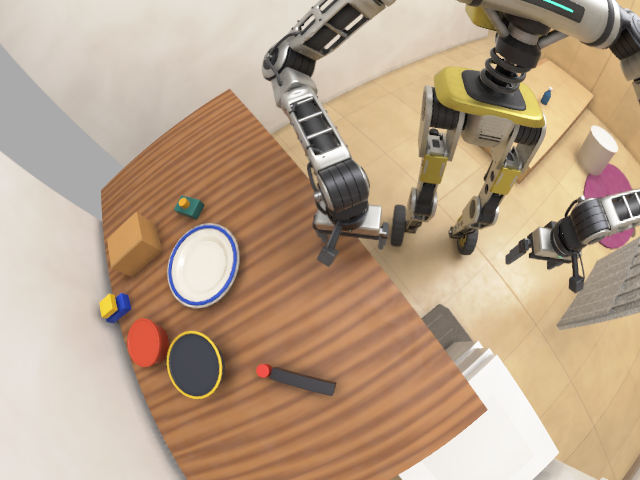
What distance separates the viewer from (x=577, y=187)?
125.7 centimetres

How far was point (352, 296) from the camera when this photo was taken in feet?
1.782

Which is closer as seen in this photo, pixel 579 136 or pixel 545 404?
pixel 545 404

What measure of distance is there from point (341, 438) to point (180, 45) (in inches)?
65.19

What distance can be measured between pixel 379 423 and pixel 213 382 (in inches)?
13.48

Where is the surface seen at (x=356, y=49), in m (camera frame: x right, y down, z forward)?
(0.261, -1.364, 1.576)

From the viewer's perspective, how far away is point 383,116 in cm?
171.9

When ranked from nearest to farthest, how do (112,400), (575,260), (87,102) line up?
(575,260)
(112,400)
(87,102)

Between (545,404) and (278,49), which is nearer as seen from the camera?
(278,49)

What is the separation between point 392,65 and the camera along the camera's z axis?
73.47 inches

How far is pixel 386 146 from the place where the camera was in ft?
5.295

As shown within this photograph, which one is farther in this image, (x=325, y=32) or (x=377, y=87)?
(x=377, y=87)

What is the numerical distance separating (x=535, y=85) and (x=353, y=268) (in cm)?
231.9

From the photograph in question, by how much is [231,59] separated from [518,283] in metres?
1.993

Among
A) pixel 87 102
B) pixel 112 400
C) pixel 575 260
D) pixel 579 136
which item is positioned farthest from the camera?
pixel 579 136

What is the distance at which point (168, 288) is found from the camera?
0.627m

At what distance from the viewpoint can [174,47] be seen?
96.3 centimetres

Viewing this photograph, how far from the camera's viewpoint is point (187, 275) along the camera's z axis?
62.5 cm

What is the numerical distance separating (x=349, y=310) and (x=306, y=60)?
0.496 m

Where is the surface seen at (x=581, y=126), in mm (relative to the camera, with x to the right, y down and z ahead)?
(2334, -1013, 1421)

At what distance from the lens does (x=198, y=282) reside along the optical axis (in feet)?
2.008

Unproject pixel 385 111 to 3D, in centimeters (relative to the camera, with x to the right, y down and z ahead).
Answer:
(46.9, -92.1, 173.6)

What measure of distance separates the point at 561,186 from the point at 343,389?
75.58 inches
